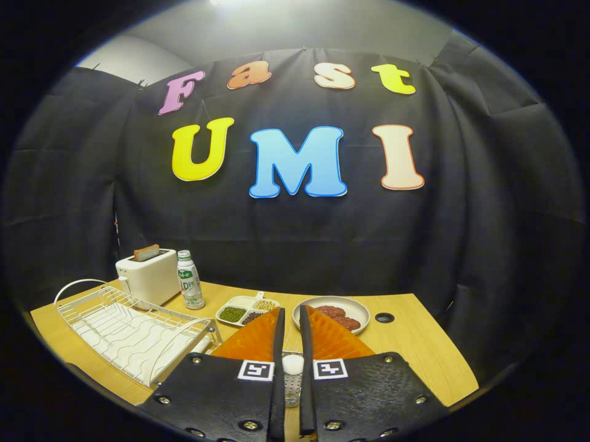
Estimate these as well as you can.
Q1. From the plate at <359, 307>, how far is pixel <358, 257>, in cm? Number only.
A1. 23.3

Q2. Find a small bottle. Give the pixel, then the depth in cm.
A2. <191, 279>, 47.7 cm

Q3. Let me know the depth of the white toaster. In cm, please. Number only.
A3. 42.0

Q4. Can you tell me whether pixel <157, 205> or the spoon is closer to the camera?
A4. not in view

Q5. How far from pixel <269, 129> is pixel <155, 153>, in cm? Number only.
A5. 56.7

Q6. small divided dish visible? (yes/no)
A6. yes

